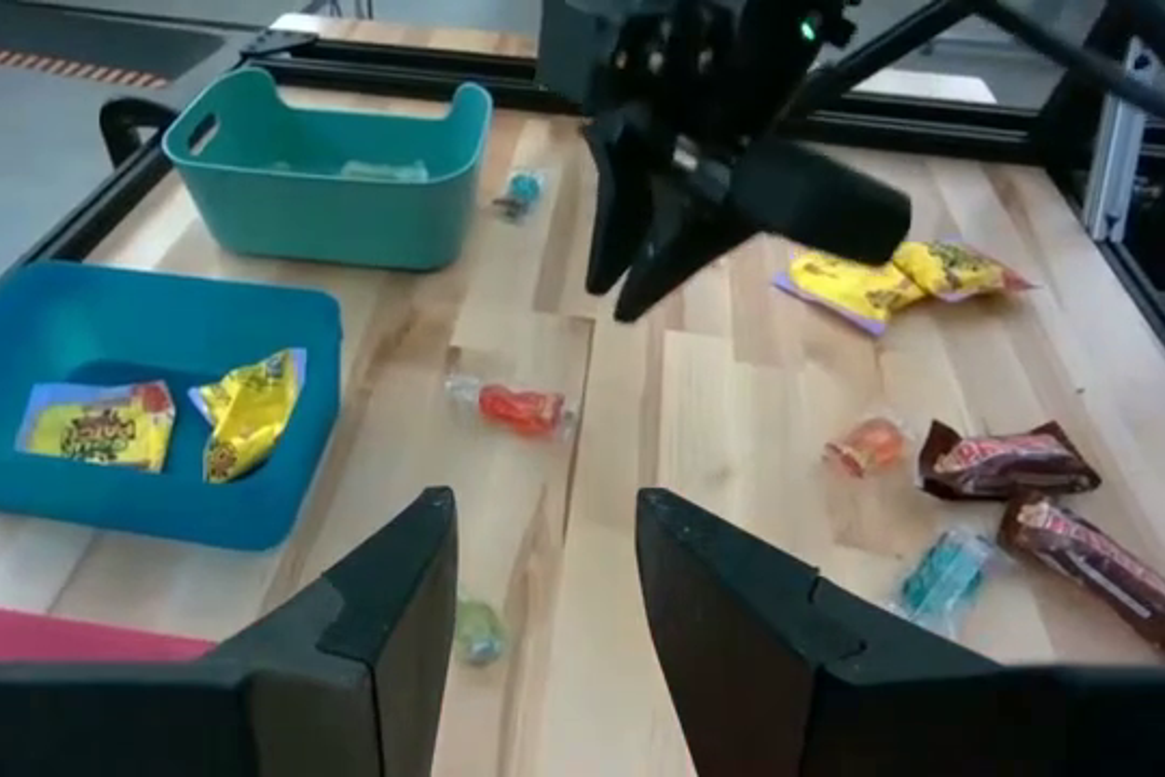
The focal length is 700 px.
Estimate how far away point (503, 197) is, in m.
0.538
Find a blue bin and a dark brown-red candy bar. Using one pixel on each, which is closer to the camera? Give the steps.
Blue bin: pixel (83, 324), depth ≈ 39.9 cm
Dark brown-red candy bar: pixel (976, 467), depth ≈ 34.9 cm
Compare the depths: 34.9 < 39.9
Closer: dark brown-red candy bar
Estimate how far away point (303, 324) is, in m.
0.377
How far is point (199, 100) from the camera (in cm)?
48.5
